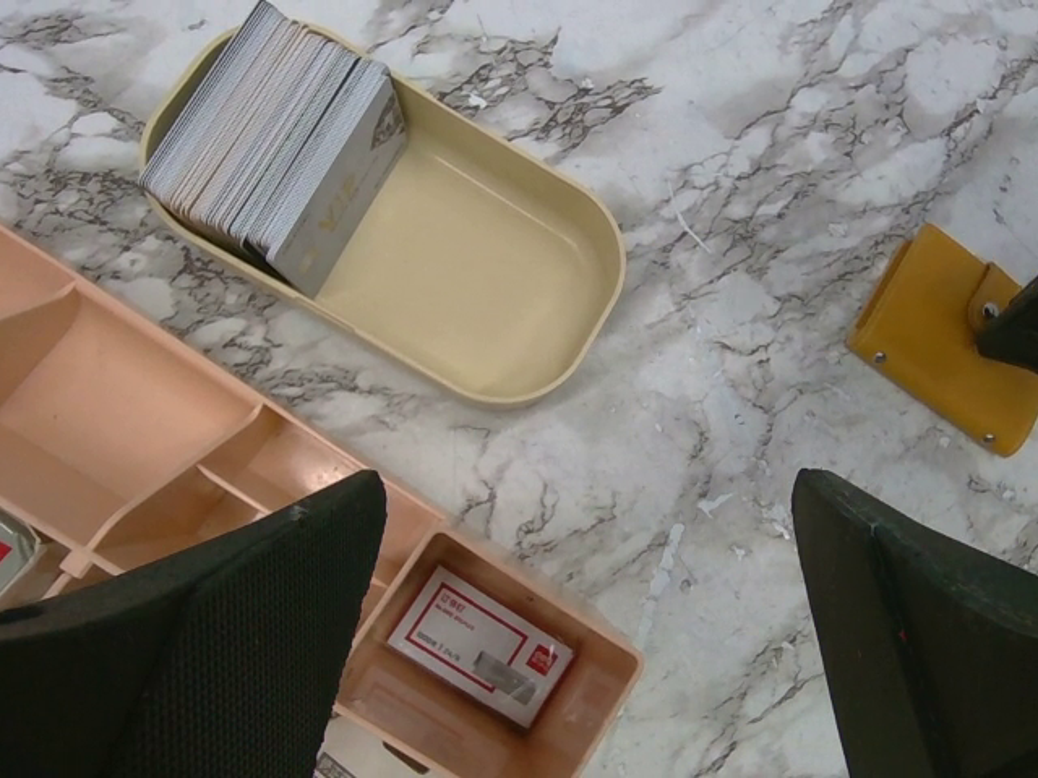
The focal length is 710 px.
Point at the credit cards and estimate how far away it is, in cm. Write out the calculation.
Location: (278, 138)
Opposite edges: (223, 242), (343, 44)
Apparent size = sqrt((343 - 223)^2 + (242 - 44)^2) = 232 px
True size ≈ 8.8 cm
Depth = focal length * true size / apparent size = 710 * 8.8 / 232 = 26.9 cm
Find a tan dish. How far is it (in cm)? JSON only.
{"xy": [497, 274], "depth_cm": 32.5}
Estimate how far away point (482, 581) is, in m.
0.29
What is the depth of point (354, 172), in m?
0.28
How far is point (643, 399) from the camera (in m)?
0.33
